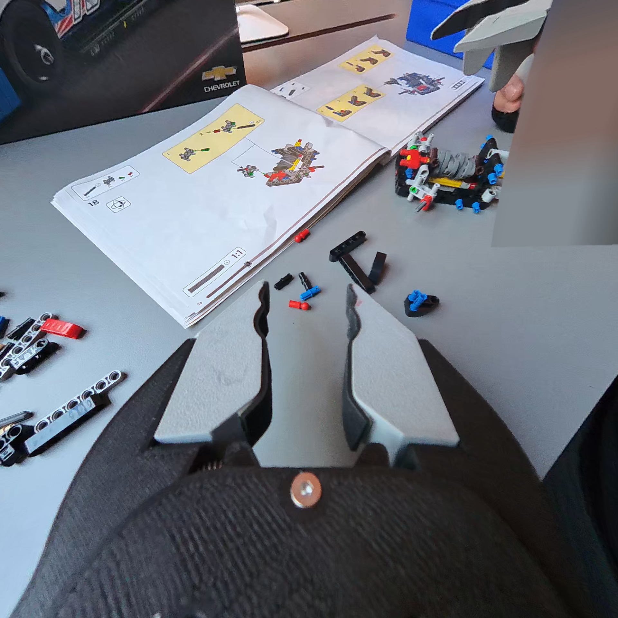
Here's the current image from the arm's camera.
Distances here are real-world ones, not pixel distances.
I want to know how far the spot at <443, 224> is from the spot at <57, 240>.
About 330 mm.
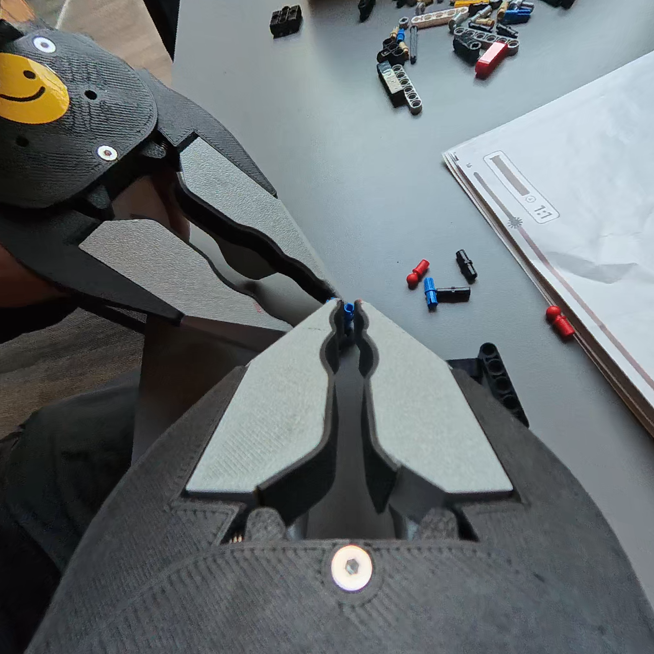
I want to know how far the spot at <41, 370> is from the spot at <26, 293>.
About 1408 mm.
